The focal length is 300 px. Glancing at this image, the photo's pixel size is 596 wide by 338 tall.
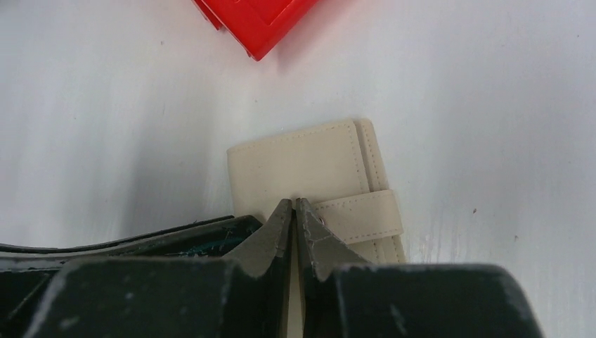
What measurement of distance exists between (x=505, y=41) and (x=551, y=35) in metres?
0.019

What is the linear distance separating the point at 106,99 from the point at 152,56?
40mm

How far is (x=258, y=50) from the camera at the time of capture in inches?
6.03

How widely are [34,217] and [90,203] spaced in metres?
0.042

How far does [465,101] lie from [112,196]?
20.1cm

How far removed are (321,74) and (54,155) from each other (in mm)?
177

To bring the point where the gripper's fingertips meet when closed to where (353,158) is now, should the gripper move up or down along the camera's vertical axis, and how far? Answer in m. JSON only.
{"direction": "up", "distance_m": 0.022}

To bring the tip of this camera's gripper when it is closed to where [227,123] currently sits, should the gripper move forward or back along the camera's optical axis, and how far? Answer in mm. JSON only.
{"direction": "forward", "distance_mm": 21}

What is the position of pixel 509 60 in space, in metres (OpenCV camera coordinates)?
(0.102, -0.052, 0.144)

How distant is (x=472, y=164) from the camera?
5.55 inches

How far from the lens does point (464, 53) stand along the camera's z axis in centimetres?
14.9

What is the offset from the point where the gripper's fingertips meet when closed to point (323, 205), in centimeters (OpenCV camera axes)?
(1.5, 0.1, 0.1)

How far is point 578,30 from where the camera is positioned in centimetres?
14.0

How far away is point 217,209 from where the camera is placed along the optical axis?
0.540 feet

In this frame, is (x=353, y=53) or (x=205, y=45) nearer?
(x=353, y=53)

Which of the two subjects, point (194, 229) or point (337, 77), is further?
point (337, 77)

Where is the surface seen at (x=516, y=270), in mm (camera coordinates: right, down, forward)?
(96, 43, 131)

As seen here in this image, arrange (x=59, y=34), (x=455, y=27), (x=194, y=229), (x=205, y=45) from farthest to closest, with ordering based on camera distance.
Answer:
(x=59, y=34) > (x=205, y=45) > (x=455, y=27) > (x=194, y=229)

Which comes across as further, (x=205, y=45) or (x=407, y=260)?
(x=205, y=45)

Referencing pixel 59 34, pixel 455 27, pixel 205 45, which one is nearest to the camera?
pixel 455 27

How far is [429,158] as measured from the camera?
0.145 m

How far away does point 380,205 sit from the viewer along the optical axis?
0.146 m

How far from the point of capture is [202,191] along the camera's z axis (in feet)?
0.551

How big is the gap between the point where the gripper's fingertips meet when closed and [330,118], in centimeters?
4.9

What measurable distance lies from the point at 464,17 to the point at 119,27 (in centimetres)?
20.8

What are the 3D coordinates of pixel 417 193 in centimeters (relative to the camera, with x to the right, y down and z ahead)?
(5.8, 1.1, 14.4)

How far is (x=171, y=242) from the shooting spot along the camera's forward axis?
11.8cm
